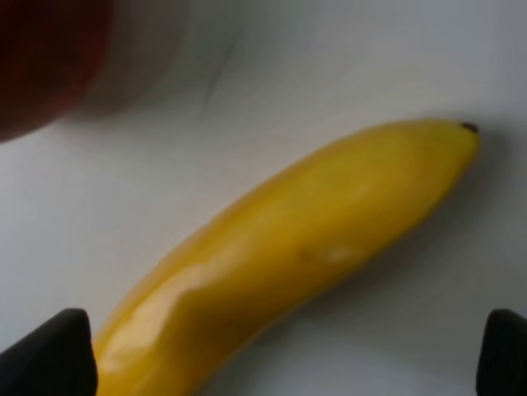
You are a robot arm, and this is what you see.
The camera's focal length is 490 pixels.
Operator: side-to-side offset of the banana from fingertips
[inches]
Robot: right 0.3 inches
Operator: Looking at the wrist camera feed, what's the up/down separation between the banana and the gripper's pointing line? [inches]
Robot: up 0.7 inches
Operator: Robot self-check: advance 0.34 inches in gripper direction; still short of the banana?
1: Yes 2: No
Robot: 1: Yes
